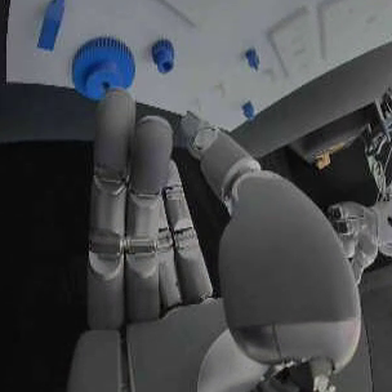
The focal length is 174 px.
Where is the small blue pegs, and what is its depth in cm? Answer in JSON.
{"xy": [163, 56], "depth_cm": 12.8}
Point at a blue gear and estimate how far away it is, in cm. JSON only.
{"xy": [101, 66], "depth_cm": 11.0}
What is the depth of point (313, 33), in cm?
15.4
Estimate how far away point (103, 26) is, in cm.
9.3
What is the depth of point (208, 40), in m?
0.148
